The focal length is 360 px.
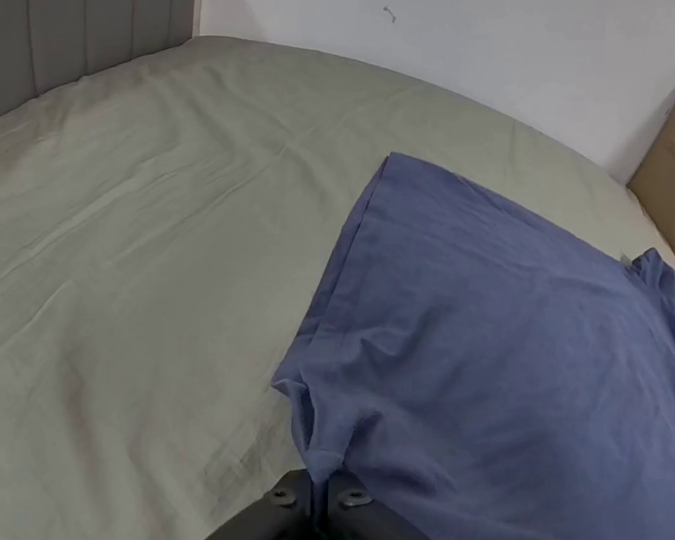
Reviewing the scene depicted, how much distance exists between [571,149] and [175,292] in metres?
1.17

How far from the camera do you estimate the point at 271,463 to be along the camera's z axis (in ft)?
0.57

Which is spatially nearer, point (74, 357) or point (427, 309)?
point (74, 357)

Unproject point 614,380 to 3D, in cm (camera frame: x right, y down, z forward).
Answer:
(27.8, 10.0, 28.1)

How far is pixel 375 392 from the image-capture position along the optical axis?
21.7cm

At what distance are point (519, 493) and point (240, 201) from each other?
33.4cm

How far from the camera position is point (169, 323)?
223mm

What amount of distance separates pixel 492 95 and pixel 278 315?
3.411 feet

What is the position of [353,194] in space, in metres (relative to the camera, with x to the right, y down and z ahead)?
(0.017, -0.082, 0.386)

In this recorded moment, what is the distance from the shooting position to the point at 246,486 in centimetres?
16.3

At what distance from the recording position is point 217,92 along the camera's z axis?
549 mm

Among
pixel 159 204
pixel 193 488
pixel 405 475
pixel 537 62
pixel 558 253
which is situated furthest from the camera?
pixel 537 62

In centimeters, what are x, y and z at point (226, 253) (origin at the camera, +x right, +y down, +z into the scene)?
(-8.8, -1.5, 28.1)

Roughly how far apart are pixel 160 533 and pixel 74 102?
0.65 meters

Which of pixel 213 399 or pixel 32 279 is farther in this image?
pixel 32 279

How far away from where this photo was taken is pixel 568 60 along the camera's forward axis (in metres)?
0.82

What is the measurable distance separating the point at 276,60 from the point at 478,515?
3.064ft

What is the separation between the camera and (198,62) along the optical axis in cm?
68.8

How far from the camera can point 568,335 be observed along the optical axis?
0.31 meters

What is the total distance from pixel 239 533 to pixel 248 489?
11.5 centimetres

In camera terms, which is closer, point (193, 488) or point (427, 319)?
point (193, 488)

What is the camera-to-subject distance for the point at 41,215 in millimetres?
268

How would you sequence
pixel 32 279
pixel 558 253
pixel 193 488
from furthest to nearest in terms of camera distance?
pixel 558 253, pixel 32 279, pixel 193 488
